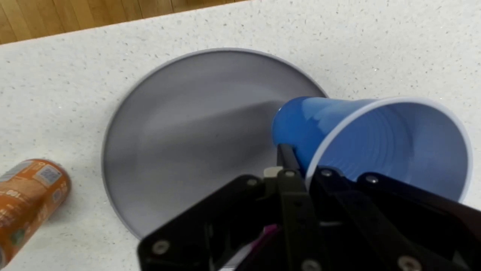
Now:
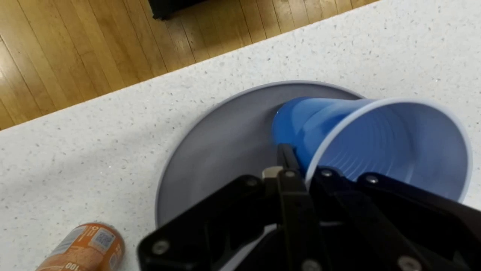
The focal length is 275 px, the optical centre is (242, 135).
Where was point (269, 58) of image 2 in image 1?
[225, 24]
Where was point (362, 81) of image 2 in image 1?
[309, 60]
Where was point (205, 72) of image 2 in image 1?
[162, 27]
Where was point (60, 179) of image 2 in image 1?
[8, 112]
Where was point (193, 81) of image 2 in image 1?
[149, 35]
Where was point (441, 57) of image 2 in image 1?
[383, 48]
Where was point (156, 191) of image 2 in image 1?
[104, 135]
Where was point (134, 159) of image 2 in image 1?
[85, 102]
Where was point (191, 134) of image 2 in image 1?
[143, 87]
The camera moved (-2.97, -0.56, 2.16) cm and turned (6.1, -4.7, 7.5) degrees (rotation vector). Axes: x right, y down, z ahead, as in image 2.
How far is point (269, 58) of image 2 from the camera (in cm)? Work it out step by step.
In image 1: (225, 24)
Lens distortion: small
Without the rotation = (225, 24) rotated by (-6.1, 4.7, -7.5) degrees = (236, 59)
Disparity in x = 236 - 269 = -33 px
Pixels from centre = 236 - 242 = -6 px
Depth = (focal length * move right - pixels from centre * move ahead) / disparity = (275 * (-2.97) - (-6) * 2.16) / (-33) = (-816.75 - (-12.96)) / (-33) = -803.79 / (-33) = 24.4 cm
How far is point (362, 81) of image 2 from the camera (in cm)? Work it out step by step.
In image 1: (309, 60)
Lens distortion: small
Without the rotation = (309, 60) rotated by (-6.1, 4.7, -7.5) degrees = (323, 80)
Disparity in x = 323 - 362 = -39 px
Pixels from centre = 323 - 242 = 81 px
Depth = (focal length * move right - pixels from centre * move ahead) / disparity = (275 * (-2.97) - 81 * 2.16) / (-39) = (-816.75 - 174.96) / (-39) = -991.71 / (-39) = 25.4 cm
